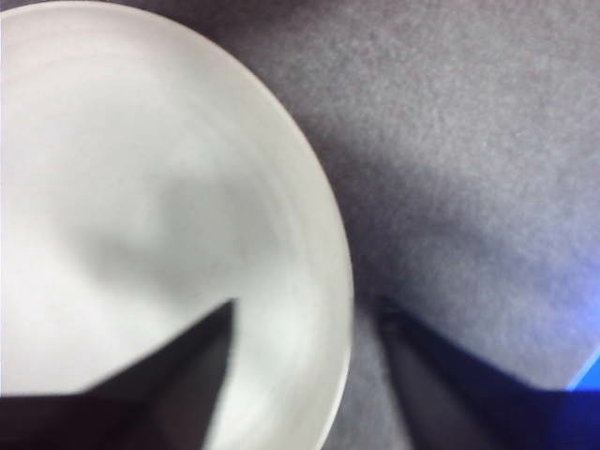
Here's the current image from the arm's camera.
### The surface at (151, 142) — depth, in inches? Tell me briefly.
In this image, the depth of the surface at (151, 142) is roughly 6.1 in.

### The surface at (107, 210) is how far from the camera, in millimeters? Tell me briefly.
Measured from the camera, the surface at (107, 210) is 159 mm away.

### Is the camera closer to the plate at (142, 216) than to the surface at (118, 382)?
No.

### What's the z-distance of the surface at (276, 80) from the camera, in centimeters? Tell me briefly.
Looking through the camera, the surface at (276, 80) is about 15.3 cm away.

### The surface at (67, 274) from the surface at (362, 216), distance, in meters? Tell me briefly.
The distance from the surface at (67, 274) to the surface at (362, 216) is 0.115 m.

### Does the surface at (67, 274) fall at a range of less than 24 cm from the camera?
Yes.

